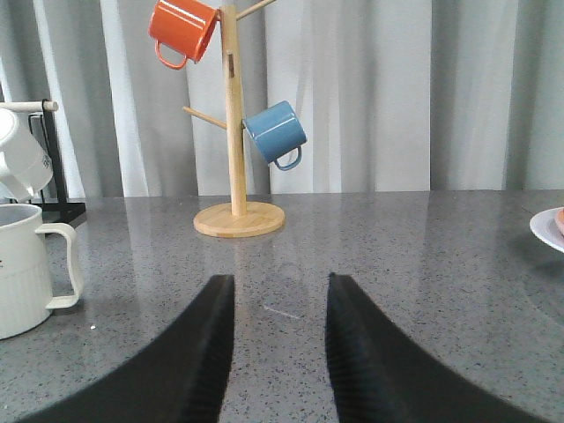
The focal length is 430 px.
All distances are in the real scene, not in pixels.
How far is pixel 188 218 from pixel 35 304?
298 millimetres

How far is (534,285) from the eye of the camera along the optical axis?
16.78 inches

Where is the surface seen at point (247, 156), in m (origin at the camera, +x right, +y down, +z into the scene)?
(-0.056, -0.079, 0.765)

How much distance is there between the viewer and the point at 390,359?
2.95 inches

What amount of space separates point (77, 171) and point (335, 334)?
78.9 cm

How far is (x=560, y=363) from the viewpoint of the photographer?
1.030 ft

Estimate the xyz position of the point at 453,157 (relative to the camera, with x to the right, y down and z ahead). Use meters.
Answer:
(0.302, -0.076, 0.756)

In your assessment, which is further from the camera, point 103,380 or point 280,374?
point 280,374

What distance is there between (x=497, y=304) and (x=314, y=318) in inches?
6.57

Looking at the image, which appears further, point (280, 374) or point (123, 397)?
point (280, 374)

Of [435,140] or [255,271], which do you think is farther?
[435,140]

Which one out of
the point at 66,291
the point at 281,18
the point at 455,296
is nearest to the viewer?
the point at 455,296

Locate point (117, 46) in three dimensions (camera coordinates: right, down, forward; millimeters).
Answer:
(-261, -250, 707)

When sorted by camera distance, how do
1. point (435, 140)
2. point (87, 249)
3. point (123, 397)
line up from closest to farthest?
point (123, 397), point (87, 249), point (435, 140)

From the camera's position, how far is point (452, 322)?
36.9 cm

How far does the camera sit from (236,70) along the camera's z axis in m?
0.570

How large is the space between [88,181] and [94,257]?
1.057 feet

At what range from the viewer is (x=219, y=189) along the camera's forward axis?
78.4cm

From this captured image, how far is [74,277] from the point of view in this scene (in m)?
0.385

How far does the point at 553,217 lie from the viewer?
505 mm

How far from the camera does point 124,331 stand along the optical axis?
0.371 m

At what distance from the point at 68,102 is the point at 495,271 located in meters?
0.698

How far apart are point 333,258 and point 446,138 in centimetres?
37.8
